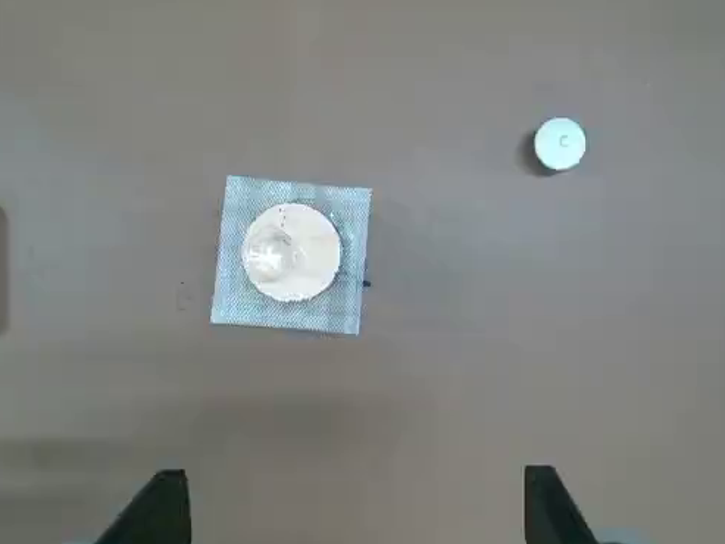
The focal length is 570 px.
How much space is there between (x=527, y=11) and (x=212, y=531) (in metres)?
0.662

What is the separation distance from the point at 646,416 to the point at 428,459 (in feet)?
0.792

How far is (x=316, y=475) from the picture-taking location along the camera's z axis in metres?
0.620

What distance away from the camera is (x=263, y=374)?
62.3 cm

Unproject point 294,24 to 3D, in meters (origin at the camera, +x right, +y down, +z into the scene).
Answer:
(-0.073, -0.269, 0.621)

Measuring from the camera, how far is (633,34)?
23.66 inches

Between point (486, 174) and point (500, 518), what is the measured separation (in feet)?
1.228

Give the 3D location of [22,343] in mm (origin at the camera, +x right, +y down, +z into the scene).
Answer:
(-369, 78, 636)

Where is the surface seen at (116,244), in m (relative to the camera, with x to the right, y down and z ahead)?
(-0.265, -0.030, 0.631)

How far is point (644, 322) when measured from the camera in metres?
0.601

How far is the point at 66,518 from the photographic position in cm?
63.4

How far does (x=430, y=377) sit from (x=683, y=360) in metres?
0.276

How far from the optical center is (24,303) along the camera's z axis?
2.087ft

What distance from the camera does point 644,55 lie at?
1.969 ft

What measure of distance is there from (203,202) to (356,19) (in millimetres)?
258

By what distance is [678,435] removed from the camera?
599 mm

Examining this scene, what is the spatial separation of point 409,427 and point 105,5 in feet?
1.857

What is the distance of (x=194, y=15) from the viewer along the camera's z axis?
626 mm
